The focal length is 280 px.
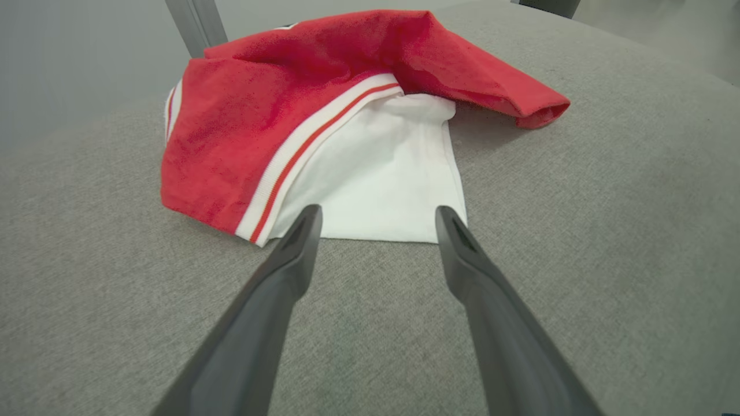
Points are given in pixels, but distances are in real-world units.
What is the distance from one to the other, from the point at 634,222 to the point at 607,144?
0.247 feet

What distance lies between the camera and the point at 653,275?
16.3 cm

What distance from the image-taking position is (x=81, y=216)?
6.71 inches

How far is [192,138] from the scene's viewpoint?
15.1 cm

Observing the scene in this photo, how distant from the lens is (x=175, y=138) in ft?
0.488

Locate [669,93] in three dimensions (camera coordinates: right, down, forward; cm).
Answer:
(32.5, -11.5, 28.9)

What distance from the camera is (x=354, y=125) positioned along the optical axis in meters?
0.180

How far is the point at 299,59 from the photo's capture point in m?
0.175

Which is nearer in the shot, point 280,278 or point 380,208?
point 280,278

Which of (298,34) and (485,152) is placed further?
(485,152)

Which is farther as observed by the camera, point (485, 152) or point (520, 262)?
point (485, 152)

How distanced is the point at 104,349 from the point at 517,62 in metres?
0.406

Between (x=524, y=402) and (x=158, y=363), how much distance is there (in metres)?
0.148

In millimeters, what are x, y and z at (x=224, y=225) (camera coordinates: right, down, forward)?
(-76, 13, 147)

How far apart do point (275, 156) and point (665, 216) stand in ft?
0.863

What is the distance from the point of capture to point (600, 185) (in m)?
0.198

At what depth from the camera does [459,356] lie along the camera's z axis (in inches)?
5.16

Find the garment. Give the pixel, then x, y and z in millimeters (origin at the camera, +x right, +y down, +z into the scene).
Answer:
(324,116), at (-28, -52, 175)
